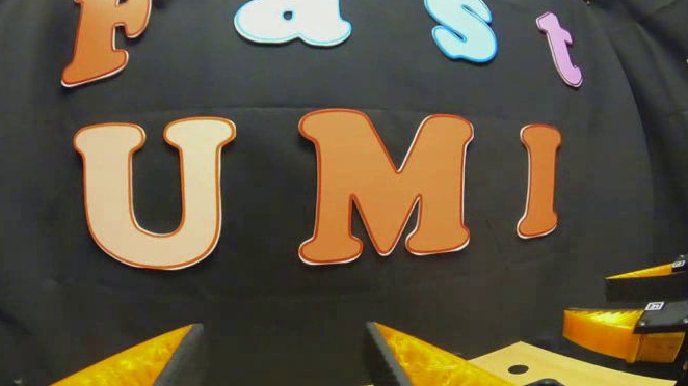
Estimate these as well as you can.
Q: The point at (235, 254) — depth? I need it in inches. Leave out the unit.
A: 18.6
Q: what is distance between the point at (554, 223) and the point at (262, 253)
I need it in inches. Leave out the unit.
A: 22.9
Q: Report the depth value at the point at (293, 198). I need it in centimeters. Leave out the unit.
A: 49.2
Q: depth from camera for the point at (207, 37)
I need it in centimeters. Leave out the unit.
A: 45.0
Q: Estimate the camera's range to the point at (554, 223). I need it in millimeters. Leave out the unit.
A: 600
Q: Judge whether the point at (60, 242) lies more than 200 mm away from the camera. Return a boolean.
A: True
